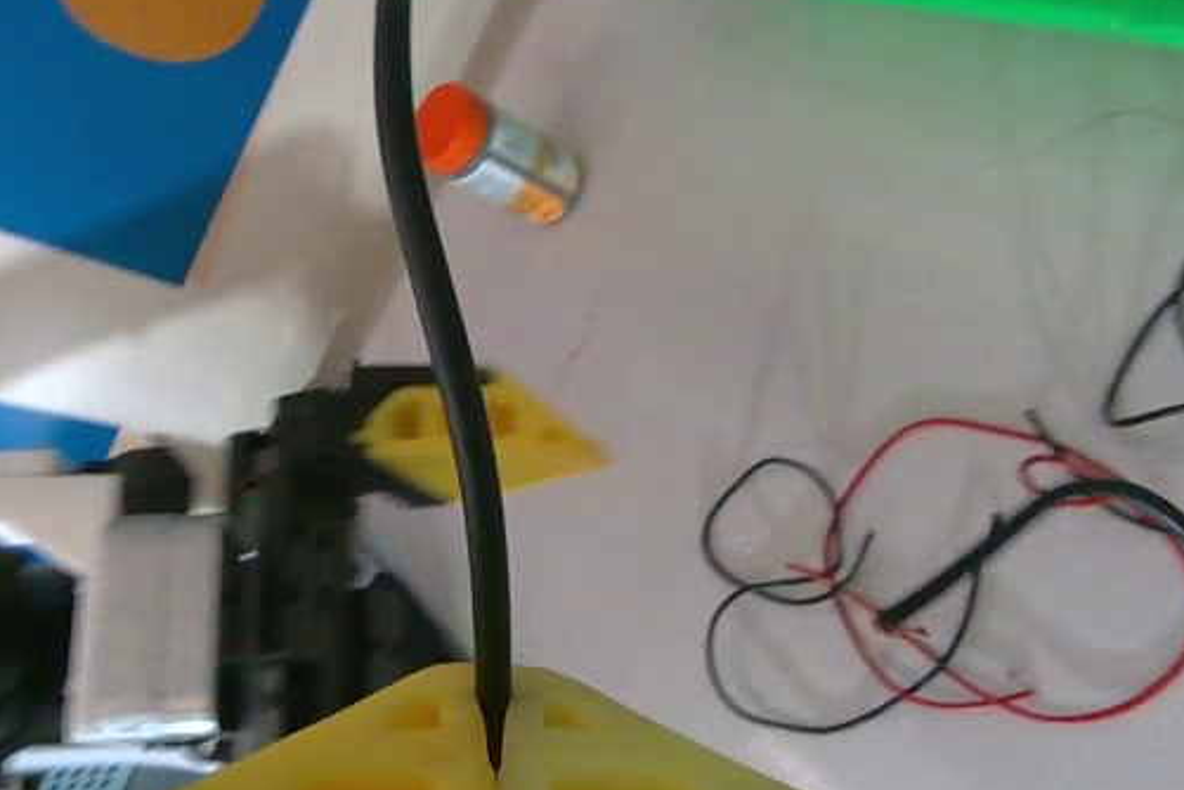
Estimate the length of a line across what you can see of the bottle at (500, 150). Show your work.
True span ≈ 4.9 cm
Opposite edges: (475, 192), (518, 122)
Span in pixels = √((518 - 475)² + (192 - 122)²) = 82 px
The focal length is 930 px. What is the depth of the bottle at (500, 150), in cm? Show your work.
Distance from the camera = focal length · true span / span in pixels = 930 · 4.9 / 82 = 55.6 cm
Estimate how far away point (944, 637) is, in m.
0.39
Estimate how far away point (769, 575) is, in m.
0.45
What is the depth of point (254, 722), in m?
0.23
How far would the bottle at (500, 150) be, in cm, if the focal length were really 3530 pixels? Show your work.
Distance from the camera = focal length · true span / span in pixels = 3530 · 4.9 / 82 = 210.9 cm
